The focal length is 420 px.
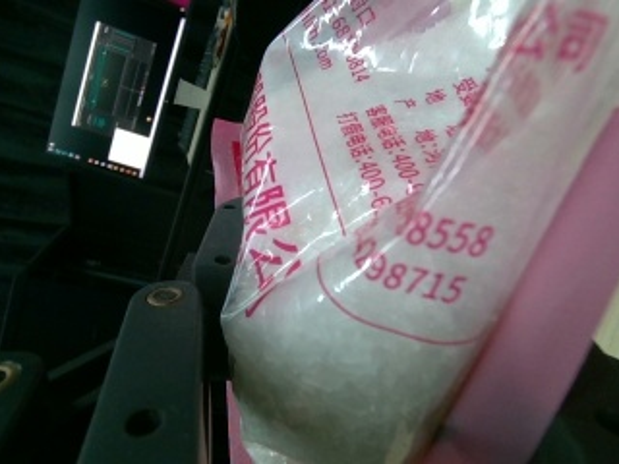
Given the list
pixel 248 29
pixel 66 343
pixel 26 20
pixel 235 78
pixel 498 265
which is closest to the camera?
pixel 498 265

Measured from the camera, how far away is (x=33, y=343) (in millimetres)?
1501

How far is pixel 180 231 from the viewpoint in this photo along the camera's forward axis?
3.673ft

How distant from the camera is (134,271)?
1946 millimetres

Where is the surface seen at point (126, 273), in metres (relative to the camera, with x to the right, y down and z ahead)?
(-0.859, 0.195, 1.937)

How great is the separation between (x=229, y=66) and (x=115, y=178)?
0.942 metres

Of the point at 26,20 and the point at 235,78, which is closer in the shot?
the point at 235,78

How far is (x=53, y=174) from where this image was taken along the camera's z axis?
1.983 m

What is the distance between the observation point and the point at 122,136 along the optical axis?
1.692 m

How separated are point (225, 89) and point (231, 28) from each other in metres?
0.159

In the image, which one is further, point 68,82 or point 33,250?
point 33,250

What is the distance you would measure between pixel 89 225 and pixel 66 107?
51.8cm

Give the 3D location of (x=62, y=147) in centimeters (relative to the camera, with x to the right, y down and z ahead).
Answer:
(-101.7, -34.7, 168.4)

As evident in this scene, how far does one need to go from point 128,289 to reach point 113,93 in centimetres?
84.5

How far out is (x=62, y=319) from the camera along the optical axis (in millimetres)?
1509

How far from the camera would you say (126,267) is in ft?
6.351

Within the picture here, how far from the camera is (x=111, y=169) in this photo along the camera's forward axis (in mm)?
1726

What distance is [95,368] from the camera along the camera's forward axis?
71 mm

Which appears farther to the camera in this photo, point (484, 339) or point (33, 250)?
point (33, 250)

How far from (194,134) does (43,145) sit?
3.543 ft

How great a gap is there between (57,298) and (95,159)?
589 millimetres

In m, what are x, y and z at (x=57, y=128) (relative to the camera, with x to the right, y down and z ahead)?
(-1.027, -0.421, 1.659)

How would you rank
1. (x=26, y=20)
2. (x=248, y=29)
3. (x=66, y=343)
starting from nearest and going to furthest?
(x=248, y=29) → (x=66, y=343) → (x=26, y=20)
